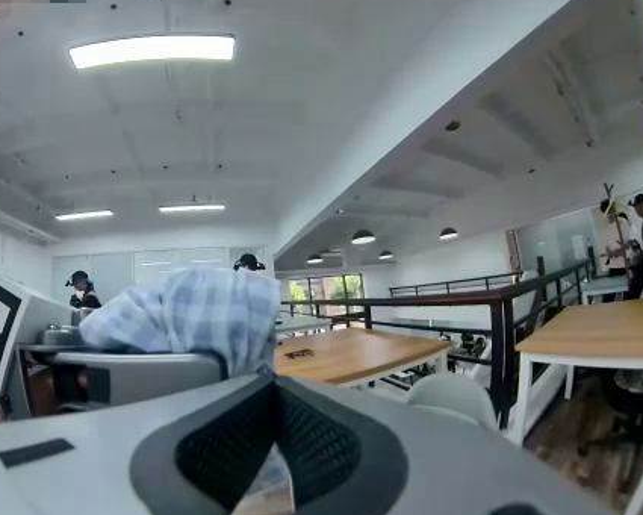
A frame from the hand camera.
At what distance from the camera does point x=99, y=284 appear? Answer in metres. Format: JSON
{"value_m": 3.44}

Give me the depth of point x=111, y=129. Answer in metres. Format: JSON
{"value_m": 2.23}

Depth to point x=235, y=134, please. Answer in metres. Format: JSON
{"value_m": 3.21}

Along the optical axis, what's the offset from point x=362, y=370 to point x=133, y=176? Answer in metres. Format: JSON
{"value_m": 2.42}

Please identify which of point x=273, y=73 and point x=306, y=285 is nearest the camera. Format: JSON
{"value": "point x=273, y=73"}

Next, the distance between point x=133, y=176 and point x=306, y=285. Answer in metres. Format: JSON
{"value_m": 5.32}

How far are point x=99, y=284 and point x=362, y=370 from each other? Answer in metres. Format: JSON
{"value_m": 5.43}

